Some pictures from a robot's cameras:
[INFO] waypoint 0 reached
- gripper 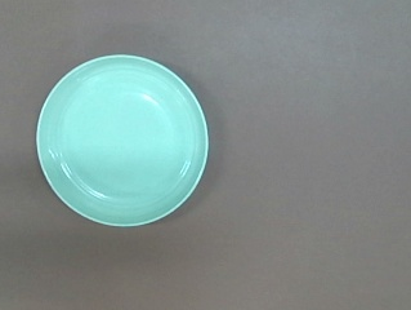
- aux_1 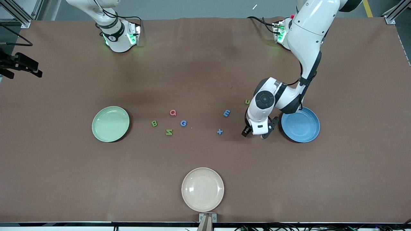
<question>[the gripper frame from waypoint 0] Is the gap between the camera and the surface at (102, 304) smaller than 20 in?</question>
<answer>no</answer>
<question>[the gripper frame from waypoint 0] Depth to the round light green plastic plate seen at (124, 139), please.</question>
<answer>23.4 in</answer>
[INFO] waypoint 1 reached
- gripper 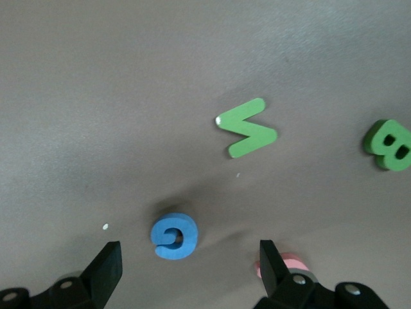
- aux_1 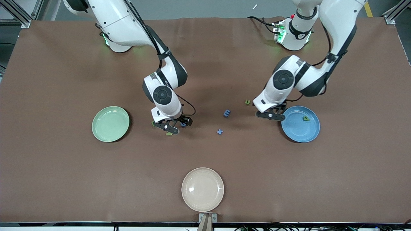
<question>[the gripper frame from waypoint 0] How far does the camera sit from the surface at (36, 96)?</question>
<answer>23.2 in</answer>
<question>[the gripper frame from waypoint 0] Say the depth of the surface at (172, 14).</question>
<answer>22.9 in</answer>
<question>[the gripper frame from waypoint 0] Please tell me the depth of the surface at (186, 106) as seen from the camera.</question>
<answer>23.0 in</answer>
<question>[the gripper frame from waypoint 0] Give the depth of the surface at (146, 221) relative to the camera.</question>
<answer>23.0 in</answer>
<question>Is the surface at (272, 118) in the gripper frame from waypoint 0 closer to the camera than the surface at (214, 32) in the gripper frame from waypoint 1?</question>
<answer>no</answer>
